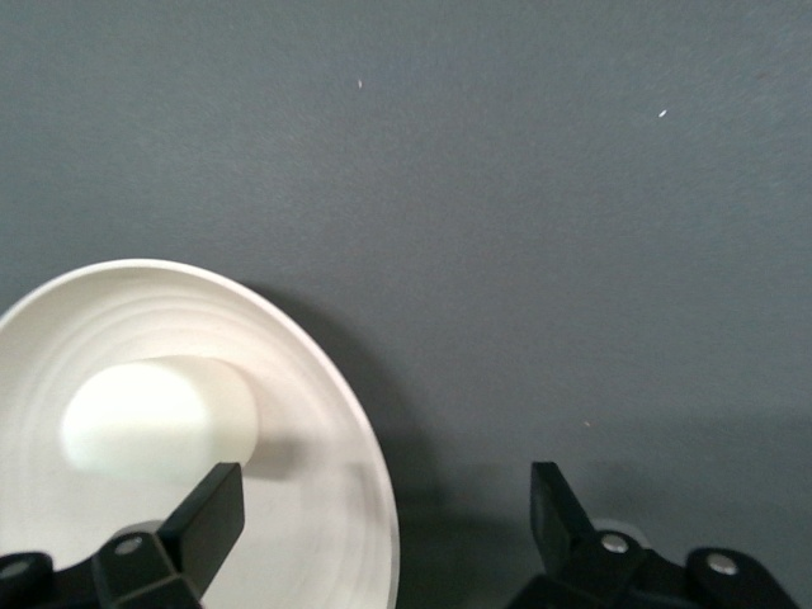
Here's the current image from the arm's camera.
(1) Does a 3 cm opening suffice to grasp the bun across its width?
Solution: no
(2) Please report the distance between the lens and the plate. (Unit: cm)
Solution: 17.5
